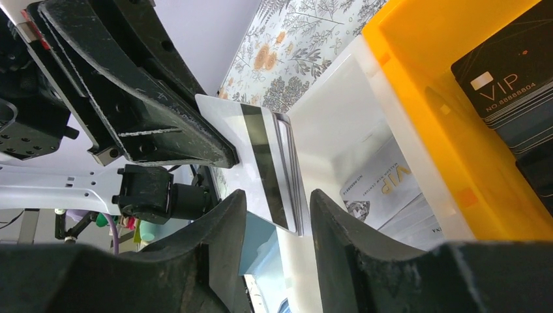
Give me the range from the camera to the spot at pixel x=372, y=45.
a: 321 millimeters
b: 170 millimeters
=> b
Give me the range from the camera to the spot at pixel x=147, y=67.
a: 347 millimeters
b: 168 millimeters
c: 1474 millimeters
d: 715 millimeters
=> b
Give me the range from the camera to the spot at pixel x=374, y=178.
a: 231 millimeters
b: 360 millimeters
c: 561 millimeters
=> a
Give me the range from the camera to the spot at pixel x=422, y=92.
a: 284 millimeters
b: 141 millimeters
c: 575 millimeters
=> b
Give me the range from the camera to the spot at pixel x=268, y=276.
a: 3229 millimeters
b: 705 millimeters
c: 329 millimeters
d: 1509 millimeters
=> c
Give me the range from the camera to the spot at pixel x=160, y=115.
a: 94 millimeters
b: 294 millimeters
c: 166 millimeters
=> c
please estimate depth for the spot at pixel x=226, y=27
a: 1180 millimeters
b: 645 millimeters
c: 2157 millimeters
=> b
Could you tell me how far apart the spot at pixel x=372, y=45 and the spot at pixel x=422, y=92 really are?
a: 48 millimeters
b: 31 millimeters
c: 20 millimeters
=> a
